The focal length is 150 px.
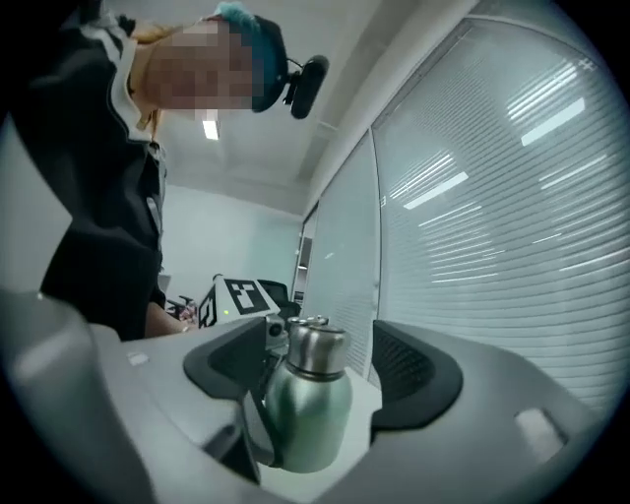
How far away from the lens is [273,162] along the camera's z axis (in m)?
2.691

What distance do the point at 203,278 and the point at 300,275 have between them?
64.09 inches

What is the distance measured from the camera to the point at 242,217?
2.485m

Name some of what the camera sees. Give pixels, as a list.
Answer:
- bottle [307,418]

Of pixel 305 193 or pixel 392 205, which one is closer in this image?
pixel 392 205

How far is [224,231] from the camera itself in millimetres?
2318

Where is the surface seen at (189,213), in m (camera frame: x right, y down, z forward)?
(-2.263, -0.628, 2.142)

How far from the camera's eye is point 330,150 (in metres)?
1.998

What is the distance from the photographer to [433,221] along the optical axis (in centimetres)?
44.2

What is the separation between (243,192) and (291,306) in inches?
97.37

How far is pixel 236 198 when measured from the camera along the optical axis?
2.520m

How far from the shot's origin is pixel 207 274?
81.42 inches

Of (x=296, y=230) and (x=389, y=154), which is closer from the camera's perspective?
(x=389, y=154)

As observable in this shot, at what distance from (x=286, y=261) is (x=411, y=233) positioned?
2.244 m

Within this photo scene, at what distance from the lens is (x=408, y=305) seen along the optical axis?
472 millimetres

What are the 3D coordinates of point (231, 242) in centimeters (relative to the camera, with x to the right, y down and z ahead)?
(-143.5, -9.7, 231.9)

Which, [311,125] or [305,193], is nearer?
[311,125]

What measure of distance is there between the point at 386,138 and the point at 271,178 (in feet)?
8.596
